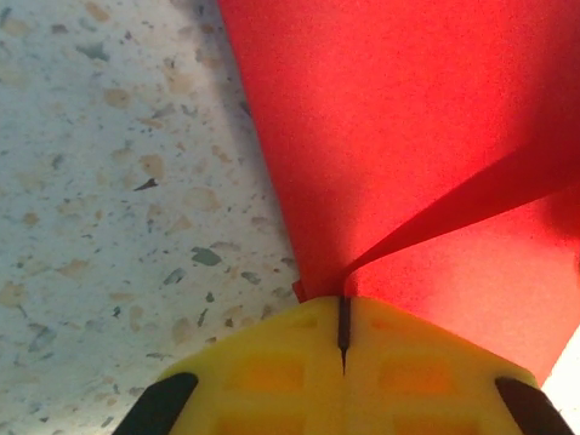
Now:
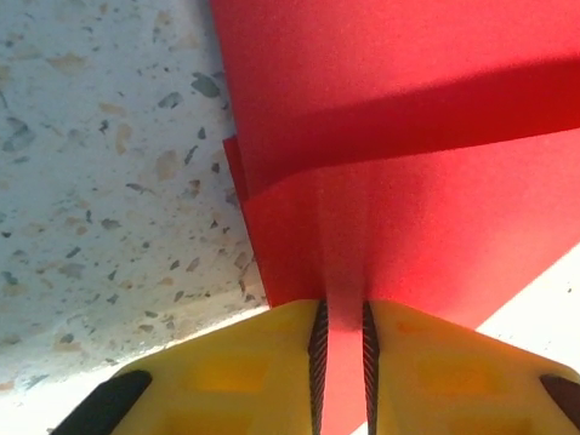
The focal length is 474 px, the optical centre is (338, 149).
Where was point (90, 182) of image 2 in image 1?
[112, 360]
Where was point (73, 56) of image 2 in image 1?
[78, 261]
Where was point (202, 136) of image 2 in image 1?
[210, 299]
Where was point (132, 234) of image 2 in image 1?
hidden
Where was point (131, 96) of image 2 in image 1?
[137, 281]
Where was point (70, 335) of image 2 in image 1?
out of view
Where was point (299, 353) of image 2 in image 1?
on the gripper
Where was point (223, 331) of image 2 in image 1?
on the gripper
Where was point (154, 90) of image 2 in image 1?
[158, 271]
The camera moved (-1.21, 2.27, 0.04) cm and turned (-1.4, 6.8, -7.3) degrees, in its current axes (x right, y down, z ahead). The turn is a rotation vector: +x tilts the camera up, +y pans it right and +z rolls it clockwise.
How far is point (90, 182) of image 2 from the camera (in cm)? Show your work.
Match in image 1: (112, 360)
Lens distortion: small
Corrected for the turn = (112, 360) rotated by (1.4, -6.8, 7.3) degrees = (15, 325)
Parallax in y = 325 - 182 = 143 px
Pixels from centre = 325 - 149 = 176 px
Depth = (focal length × move down - pixels from centre × move ahead) / parallax = (474 × 2.27 - 176 × 0.04) / 143 = (1075.98 - 7.04) / 143 = 1068.94 / 143 = 7.5 cm
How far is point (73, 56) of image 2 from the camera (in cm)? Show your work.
Match in image 1: (78, 261)
Lens distortion: small
Corrected for the turn = (78, 261) rotated by (1.4, -6.8, 7.3) degrees = (-12, 217)
Parallax in y = 217 - 56 = 161 px
Pixels from centre = 217 - 149 = 68 px
Depth = (focal length × move down - pixels from centre × move ahead) / parallax = (474 × 2.27 - 68 × 0.04) / 161 = (1075.98 - 2.72) / 161 = 1073.26 / 161 = 6.7 cm
